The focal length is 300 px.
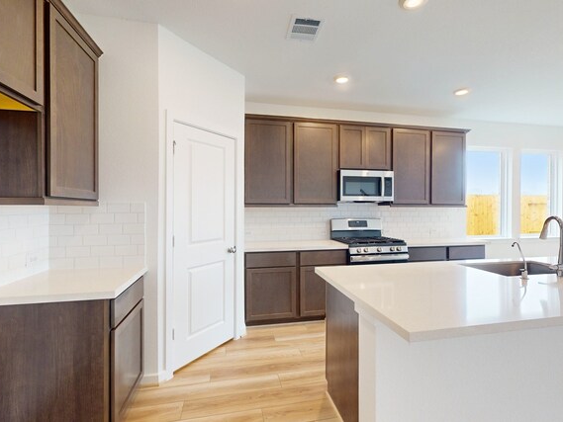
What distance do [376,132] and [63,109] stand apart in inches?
129

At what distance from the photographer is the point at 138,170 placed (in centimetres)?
222

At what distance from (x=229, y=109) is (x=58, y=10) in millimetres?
1459

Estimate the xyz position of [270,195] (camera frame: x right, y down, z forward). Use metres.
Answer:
(-0.13, -0.19, 3.56)

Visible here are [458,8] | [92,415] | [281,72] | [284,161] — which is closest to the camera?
[92,415]

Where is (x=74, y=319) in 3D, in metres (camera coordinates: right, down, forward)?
(-1.07, 0.56, 1.57)

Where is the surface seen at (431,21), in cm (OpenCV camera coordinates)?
(107, -135, 212)

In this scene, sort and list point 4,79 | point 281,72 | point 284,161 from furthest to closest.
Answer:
point 284,161, point 281,72, point 4,79

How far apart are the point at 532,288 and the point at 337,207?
2673 millimetres

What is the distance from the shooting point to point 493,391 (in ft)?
4.46

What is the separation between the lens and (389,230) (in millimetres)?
4219

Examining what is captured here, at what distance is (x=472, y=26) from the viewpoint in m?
2.17

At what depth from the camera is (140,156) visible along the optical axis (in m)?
2.22

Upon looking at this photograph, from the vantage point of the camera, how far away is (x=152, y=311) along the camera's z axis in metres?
2.24

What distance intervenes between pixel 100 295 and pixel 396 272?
5.55 ft

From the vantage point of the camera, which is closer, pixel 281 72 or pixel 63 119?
pixel 63 119

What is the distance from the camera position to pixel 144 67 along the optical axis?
222cm

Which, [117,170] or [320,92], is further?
[320,92]

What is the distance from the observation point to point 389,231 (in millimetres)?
4219

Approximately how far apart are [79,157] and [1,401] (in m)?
1.33

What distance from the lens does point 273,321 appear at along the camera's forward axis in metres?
3.34

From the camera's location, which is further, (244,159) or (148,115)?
(244,159)

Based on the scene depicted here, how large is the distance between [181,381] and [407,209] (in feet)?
11.5
